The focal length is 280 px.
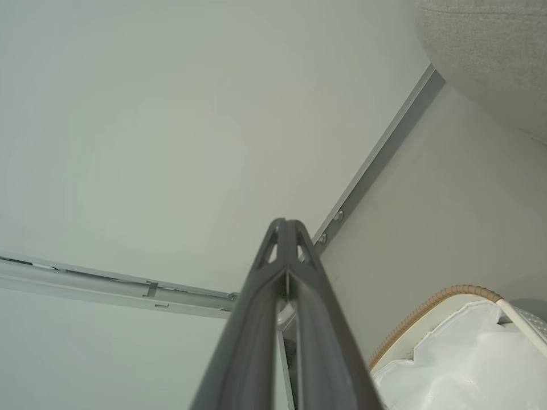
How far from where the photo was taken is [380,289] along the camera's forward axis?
25.75 inches

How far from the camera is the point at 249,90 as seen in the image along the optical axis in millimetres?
588

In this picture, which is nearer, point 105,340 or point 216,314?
point 105,340

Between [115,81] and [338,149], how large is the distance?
0.50m

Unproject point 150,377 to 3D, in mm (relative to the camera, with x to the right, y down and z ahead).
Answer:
(-282, 398, 638)

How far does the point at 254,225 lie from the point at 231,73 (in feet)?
1.32

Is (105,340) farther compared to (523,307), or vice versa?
(105,340)

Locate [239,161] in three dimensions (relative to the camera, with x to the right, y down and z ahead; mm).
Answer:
(-81, -105, 677)

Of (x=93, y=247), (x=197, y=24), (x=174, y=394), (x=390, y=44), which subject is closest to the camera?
(x=197, y=24)

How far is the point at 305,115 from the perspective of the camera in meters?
0.63

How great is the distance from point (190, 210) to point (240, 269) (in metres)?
0.27

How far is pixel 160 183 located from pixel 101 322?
0.37 metres

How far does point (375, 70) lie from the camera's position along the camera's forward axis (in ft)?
1.95

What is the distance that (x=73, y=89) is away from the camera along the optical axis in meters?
0.53

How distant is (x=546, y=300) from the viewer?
367 mm

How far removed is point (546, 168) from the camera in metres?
0.41

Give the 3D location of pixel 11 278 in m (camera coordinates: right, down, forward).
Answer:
(-0.645, 0.182, 0.670)

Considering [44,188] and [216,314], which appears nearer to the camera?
[44,188]

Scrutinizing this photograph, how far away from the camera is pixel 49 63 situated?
50.0cm

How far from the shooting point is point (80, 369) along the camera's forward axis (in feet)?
1.93

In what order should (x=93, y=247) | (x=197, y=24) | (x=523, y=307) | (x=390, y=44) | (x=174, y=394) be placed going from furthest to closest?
(x=93, y=247)
(x=174, y=394)
(x=390, y=44)
(x=197, y=24)
(x=523, y=307)

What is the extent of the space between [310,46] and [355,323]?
64.1cm

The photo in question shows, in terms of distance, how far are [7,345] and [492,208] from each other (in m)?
0.99
